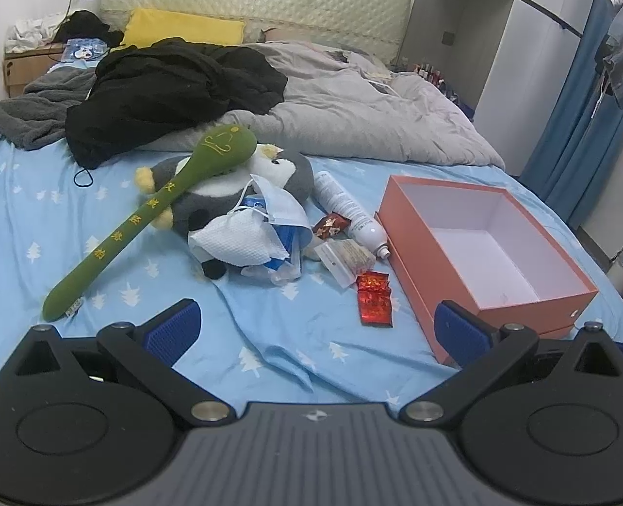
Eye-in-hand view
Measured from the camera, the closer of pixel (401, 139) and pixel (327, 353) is pixel (327, 353).
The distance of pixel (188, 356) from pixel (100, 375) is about 36.6 cm.
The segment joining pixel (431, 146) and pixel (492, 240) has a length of 35.4 cm.
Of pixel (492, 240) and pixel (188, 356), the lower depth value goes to pixel (188, 356).
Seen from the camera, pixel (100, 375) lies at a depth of 8.3 cm.
